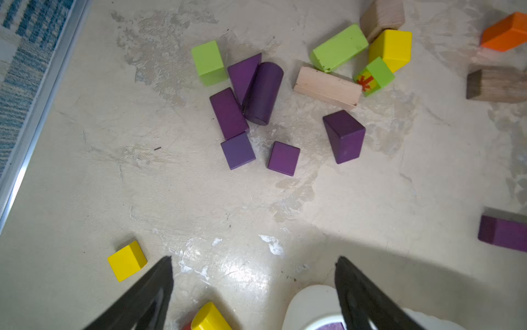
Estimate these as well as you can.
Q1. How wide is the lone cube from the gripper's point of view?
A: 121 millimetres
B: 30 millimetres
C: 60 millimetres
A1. B

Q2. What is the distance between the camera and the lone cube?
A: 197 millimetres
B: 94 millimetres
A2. A

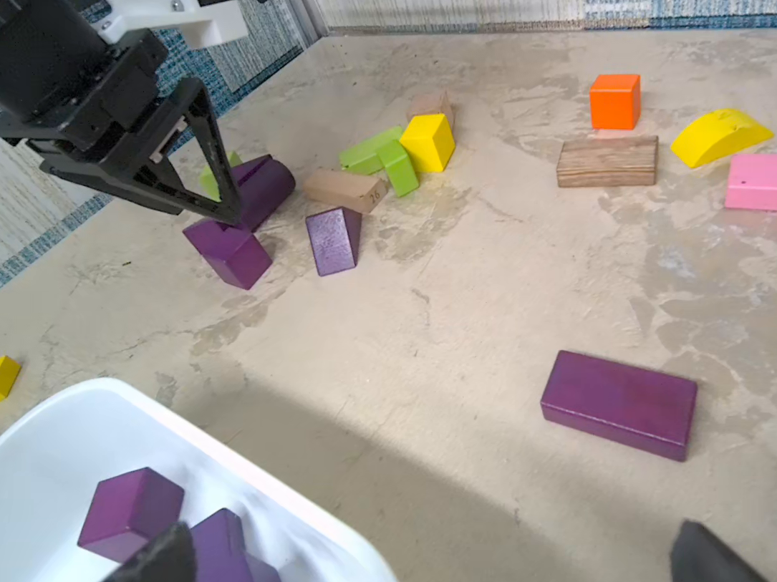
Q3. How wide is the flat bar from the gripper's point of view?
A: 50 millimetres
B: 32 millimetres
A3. B

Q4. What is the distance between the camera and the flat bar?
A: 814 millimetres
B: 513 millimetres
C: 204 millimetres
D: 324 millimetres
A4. C

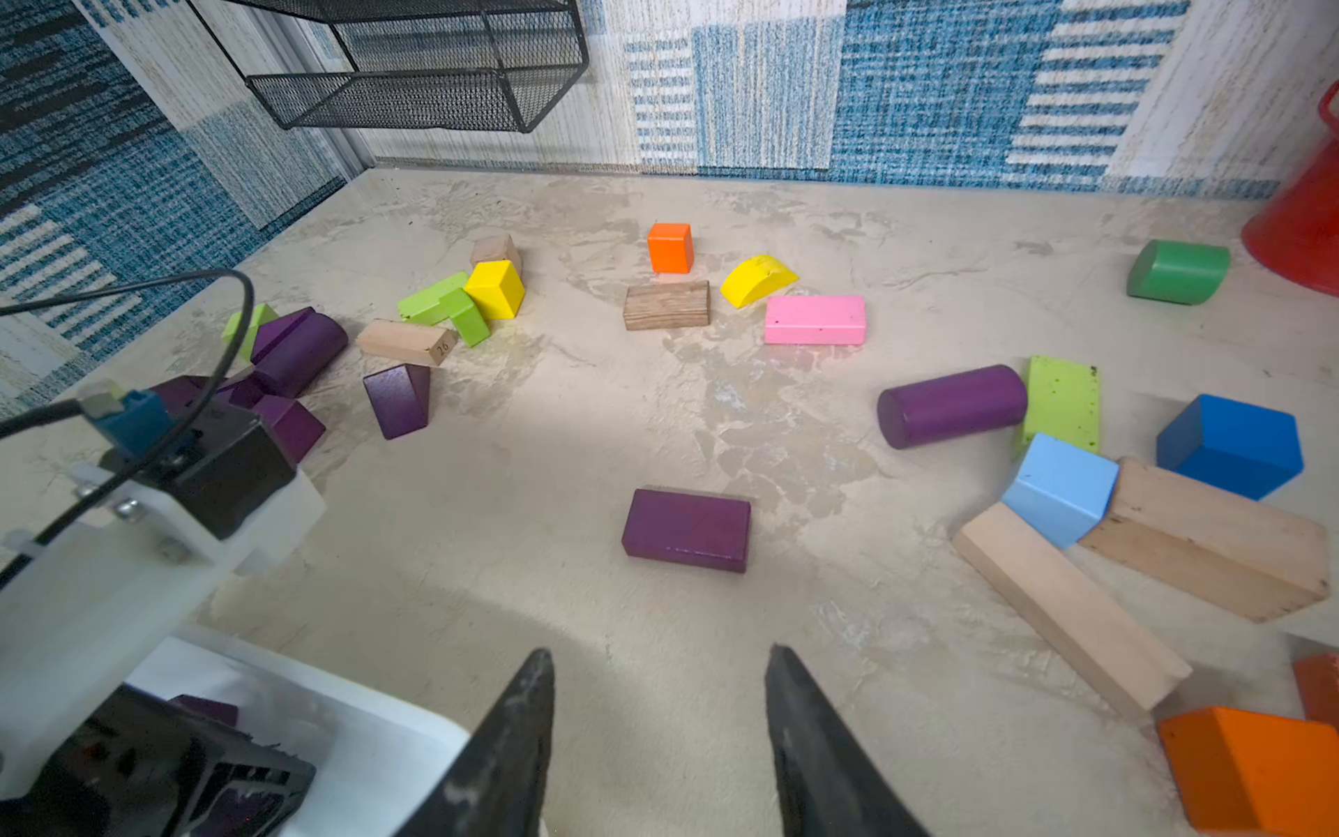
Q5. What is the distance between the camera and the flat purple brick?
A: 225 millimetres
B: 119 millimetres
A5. A

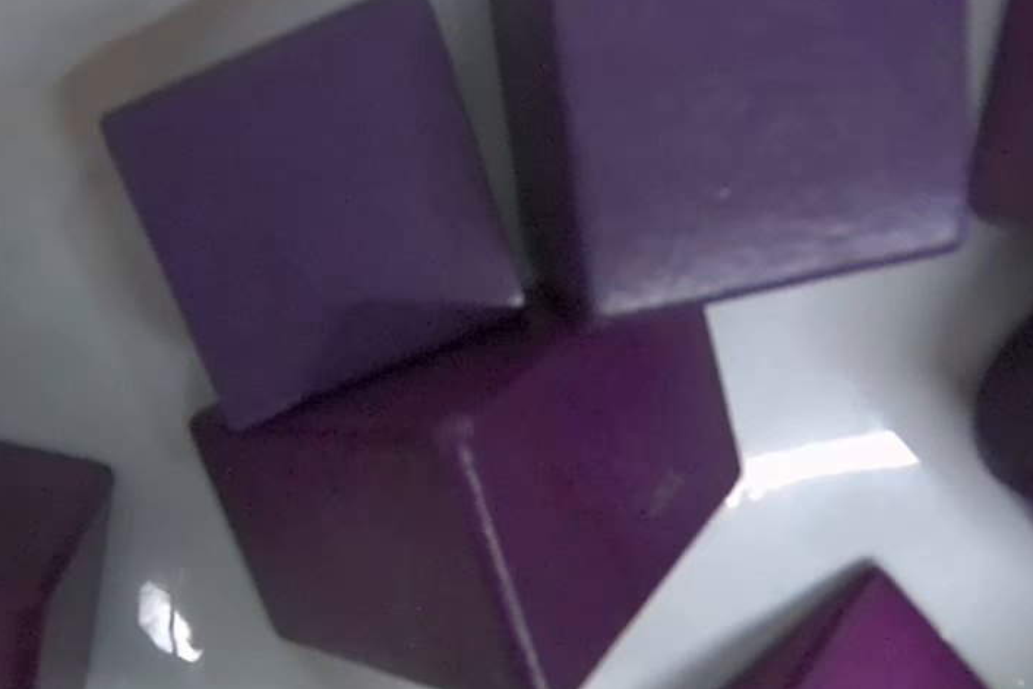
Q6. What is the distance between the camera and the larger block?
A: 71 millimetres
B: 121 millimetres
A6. A

